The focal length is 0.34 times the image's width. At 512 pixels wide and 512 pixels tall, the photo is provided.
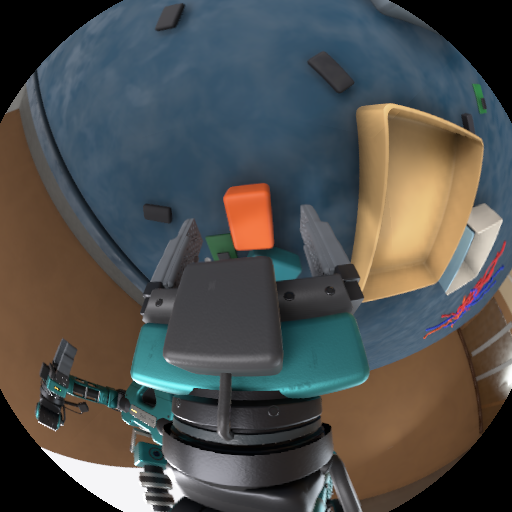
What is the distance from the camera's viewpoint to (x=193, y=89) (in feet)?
0.309

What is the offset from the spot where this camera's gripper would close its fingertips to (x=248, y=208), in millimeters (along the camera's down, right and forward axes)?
(-10, 1, -13)

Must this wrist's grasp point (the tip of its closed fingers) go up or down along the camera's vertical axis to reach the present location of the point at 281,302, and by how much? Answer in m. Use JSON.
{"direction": "down", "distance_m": 0.048}

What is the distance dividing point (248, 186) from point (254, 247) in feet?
0.192

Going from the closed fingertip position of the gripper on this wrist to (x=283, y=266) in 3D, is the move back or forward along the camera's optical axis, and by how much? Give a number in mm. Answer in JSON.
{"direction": "forward", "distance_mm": 29}

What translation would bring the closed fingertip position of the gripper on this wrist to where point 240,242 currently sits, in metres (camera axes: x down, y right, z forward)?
(0.017, -0.008, 0.010)

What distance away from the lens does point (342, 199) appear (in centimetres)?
15.9

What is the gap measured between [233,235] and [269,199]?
48mm

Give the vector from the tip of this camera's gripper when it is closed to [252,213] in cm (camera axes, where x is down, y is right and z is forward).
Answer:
(-0.7, 0.4, -1.0)

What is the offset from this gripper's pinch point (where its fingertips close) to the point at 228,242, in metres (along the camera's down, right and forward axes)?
(0.014, -0.025, 0.043)

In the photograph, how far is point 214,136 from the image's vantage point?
0.414ft

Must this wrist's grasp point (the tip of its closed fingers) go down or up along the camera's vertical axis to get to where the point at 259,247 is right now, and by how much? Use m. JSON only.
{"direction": "down", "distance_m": 0.021}

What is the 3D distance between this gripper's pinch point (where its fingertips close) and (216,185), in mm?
51

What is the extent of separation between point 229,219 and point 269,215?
3.5 cm

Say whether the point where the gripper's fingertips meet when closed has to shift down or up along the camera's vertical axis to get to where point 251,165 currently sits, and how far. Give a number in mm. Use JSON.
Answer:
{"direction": "up", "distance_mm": 53}

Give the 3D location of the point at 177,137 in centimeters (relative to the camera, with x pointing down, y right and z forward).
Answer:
(-11.1, -7.3, 12.4)

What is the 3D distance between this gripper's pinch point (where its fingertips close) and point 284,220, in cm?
4.6

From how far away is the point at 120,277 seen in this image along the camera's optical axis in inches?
59.77

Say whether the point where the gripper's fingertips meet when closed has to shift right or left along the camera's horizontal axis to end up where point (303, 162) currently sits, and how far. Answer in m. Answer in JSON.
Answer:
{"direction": "right", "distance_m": 0.050}

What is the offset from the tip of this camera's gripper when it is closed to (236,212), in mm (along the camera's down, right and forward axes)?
(-8, -10, -11)
